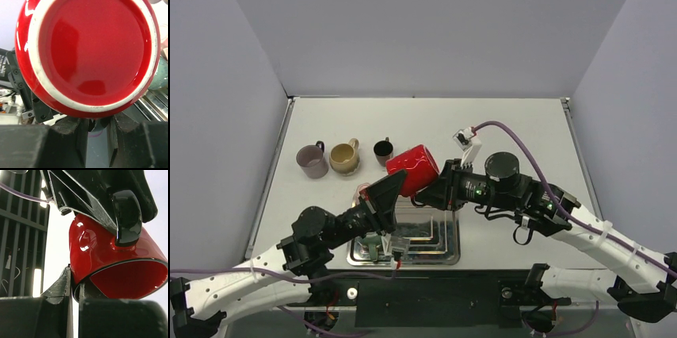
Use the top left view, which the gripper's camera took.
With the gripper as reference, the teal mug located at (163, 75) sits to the right.
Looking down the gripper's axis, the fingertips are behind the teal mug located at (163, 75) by 0.18 metres.
